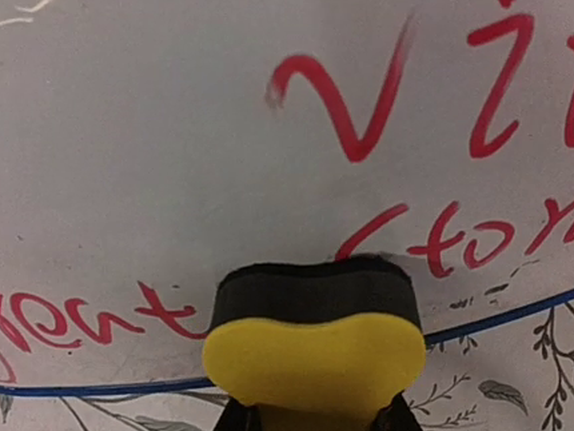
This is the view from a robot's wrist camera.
Current distance from fingertips to the whiteboard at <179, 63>? Report lengths in metres. A rough figure will do. Tell me briefly.
Answer:
0.08 metres away.
sideways offset the blue strip at <191, 383> vs gripper
Report lengths in metres. A rough figure will do. Tell me briefly.
Answer:
Close to 0.04 metres to the left.
how much further does the gripper need to advance to be level with the blue strip at <191, 383>
Report lengths in metres. A rough figure will do. Tell me briefly.
Answer:
Around 0.02 metres to go.
